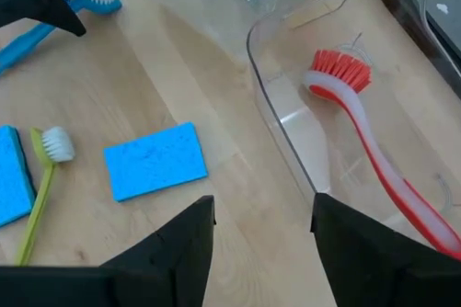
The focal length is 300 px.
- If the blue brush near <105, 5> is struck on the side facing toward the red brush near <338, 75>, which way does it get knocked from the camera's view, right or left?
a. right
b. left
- b
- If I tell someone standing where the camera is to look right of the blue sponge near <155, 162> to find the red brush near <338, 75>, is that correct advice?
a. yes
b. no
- a
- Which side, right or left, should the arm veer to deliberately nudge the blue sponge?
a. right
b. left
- b
